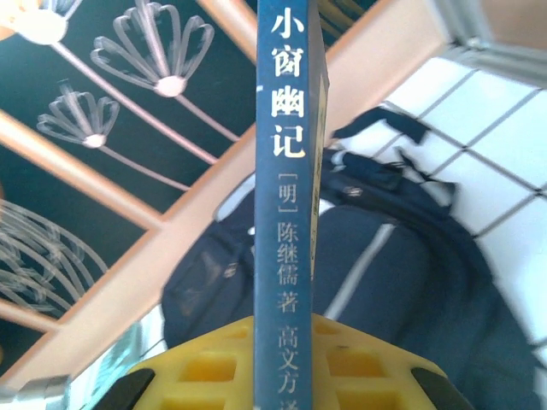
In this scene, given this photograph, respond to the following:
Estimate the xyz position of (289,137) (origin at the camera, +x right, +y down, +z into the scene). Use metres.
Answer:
(0.003, -0.012, 0.055)

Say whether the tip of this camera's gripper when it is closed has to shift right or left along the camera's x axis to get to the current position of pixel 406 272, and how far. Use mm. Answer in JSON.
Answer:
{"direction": "right", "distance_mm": 105}

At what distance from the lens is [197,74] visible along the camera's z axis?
0.508 m

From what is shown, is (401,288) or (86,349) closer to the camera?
(401,288)

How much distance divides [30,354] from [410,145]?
875mm

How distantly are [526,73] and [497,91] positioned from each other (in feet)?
0.109

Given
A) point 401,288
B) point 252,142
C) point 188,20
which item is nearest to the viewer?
point 401,288

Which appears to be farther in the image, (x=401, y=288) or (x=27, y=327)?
(x=27, y=327)

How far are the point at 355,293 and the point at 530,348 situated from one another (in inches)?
5.04

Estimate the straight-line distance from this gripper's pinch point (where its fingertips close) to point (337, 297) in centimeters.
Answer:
22.1

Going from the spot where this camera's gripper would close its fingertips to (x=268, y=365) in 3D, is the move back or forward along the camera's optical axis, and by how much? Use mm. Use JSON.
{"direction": "back", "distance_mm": 42}

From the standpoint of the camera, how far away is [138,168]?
0.567 m

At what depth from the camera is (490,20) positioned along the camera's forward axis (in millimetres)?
482

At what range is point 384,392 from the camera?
0.057 m

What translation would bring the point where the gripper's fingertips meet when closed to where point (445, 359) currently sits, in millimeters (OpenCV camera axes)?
(121, 73, 146)

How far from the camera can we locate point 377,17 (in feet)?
1.679

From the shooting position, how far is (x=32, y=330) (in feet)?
2.312

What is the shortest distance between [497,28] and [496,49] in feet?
0.160

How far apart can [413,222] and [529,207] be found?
0.106 m

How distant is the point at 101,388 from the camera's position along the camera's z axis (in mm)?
603

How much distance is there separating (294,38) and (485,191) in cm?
35.0

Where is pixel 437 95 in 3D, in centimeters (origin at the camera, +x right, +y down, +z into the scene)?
(22.8, -15.7, 46.5)

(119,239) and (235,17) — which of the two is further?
(119,239)

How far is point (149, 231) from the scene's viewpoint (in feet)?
2.077

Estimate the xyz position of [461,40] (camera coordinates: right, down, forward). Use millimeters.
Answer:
(295, -264, 525)

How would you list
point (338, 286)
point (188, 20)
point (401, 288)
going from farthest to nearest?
1. point (188, 20)
2. point (338, 286)
3. point (401, 288)

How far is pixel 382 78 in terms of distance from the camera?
561mm
